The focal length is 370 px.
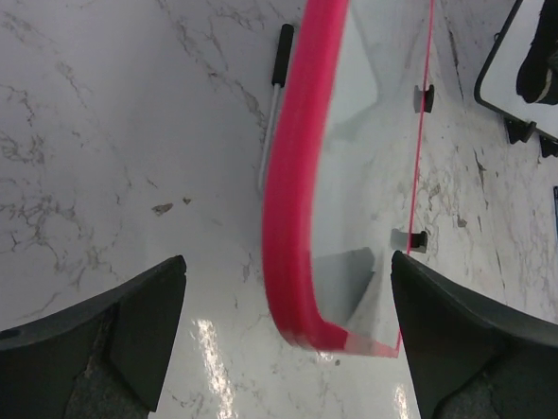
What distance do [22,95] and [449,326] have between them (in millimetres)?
216

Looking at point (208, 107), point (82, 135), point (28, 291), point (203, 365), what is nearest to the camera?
point (28, 291)

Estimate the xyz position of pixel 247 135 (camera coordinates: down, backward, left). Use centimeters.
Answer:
(-5.2, -26.6, 2.2)

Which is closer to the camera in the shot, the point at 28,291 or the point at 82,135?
the point at 28,291

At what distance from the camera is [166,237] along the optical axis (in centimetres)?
22.2

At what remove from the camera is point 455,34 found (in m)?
0.487

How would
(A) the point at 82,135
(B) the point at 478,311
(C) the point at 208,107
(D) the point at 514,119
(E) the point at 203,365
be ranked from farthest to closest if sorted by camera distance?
(D) the point at 514,119, (C) the point at 208,107, (E) the point at 203,365, (A) the point at 82,135, (B) the point at 478,311

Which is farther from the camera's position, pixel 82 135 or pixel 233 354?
pixel 233 354

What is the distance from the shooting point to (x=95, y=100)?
0.210 meters

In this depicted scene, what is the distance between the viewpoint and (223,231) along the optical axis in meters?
0.245

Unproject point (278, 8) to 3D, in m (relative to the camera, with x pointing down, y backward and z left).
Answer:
(-0.162, -0.302, 0.000)

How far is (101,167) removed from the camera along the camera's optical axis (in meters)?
0.206

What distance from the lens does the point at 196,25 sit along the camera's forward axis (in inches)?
10.05

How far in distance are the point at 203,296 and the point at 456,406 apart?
0.552ft

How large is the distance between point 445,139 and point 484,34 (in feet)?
0.785

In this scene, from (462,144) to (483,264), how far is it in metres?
0.152

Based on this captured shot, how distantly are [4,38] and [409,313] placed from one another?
0.227 meters

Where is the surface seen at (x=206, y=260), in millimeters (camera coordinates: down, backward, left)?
(32, -235, 45)

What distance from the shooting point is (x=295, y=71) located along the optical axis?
2.27 inches

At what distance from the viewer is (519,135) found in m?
0.526

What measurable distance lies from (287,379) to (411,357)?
0.515 feet

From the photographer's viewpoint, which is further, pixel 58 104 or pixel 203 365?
pixel 203 365

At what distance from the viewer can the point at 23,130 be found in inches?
7.38
